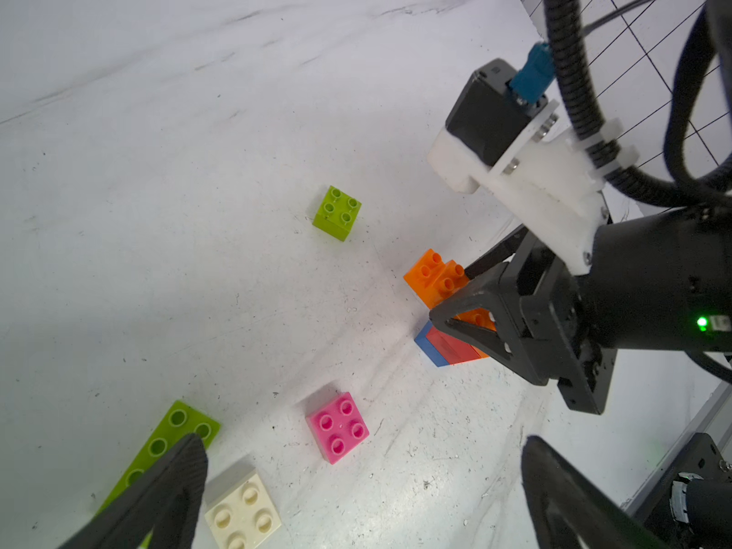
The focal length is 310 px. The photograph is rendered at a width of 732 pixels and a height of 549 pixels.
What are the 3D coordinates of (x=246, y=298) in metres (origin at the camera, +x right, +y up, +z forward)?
(-0.088, -0.016, 0.227)

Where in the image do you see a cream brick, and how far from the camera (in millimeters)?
[241, 512], 172 millimeters

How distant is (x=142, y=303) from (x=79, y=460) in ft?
0.28

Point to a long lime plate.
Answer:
(164, 441)

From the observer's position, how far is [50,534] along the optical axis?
156 millimetres

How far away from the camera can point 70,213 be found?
203 millimetres

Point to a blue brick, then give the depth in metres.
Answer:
(425, 345), 0.260 metres

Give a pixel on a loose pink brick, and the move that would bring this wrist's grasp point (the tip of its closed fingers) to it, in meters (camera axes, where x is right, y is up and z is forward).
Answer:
(337, 427), offset (-0.019, -0.045, 0.109)

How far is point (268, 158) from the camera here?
271mm

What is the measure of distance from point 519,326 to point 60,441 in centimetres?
25.1

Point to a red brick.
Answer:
(453, 346)

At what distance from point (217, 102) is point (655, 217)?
312 mm

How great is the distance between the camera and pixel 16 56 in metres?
0.22

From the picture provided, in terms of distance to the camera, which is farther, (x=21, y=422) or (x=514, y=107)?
(x=21, y=422)

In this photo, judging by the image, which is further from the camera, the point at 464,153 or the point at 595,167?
the point at 464,153

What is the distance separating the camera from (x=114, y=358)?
0.615 feet

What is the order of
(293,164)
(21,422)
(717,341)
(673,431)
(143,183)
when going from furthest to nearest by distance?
1. (673,431)
2. (293,164)
3. (143,183)
4. (21,422)
5. (717,341)

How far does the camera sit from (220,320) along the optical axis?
21.6 centimetres

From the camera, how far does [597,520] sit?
0.07 m

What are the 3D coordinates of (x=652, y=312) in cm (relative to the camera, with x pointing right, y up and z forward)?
(11.5, -1.4, 12.4)

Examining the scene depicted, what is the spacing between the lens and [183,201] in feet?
0.76

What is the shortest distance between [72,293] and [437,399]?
0.27 metres

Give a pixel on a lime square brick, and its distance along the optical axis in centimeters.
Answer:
(336, 212), 25.8 centimeters
